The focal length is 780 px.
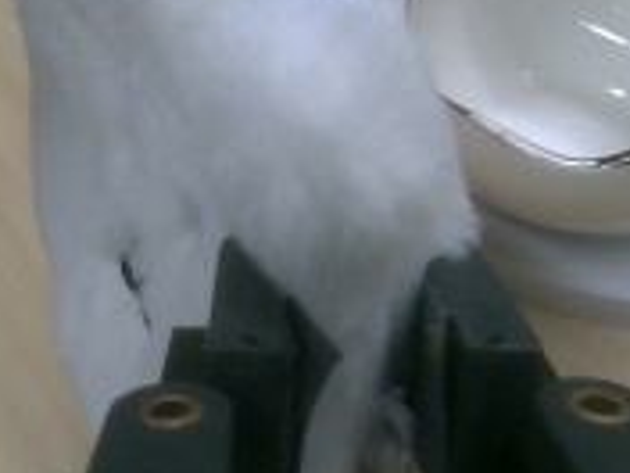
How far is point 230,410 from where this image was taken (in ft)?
0.23

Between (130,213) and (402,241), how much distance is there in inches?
2.08

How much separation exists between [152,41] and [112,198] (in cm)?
4.1

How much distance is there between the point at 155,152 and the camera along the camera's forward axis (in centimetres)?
10.9

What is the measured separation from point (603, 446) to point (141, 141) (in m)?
0.07

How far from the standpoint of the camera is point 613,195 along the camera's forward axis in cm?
22.0

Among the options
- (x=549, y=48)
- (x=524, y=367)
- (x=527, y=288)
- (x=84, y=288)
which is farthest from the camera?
(x=549, y=48)

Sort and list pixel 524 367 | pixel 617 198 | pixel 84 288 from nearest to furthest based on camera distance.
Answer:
pixel 524 367 < pixel 84 288 < pixel 617 198

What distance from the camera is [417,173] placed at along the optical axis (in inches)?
3.61

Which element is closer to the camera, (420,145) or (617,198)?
(420,145)

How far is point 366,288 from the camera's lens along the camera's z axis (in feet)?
0.29

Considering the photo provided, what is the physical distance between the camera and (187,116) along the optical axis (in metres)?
0.09

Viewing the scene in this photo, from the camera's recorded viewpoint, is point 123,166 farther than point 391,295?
Yes

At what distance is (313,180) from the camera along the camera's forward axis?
0.09m

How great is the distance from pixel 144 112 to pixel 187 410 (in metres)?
0.05

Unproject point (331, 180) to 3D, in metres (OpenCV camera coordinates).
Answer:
(0.002, -0.006, 0.087)

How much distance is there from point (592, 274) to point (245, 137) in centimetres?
19.4

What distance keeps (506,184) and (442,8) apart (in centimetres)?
6.9

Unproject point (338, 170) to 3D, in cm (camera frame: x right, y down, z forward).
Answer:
(0.2, -0.7, 8.7)

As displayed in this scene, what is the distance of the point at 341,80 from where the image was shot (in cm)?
9.1

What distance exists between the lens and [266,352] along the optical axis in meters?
0.08

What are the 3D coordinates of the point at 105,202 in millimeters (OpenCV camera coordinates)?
(-37, -6, 134)

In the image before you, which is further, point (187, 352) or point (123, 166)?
point (123, 166)
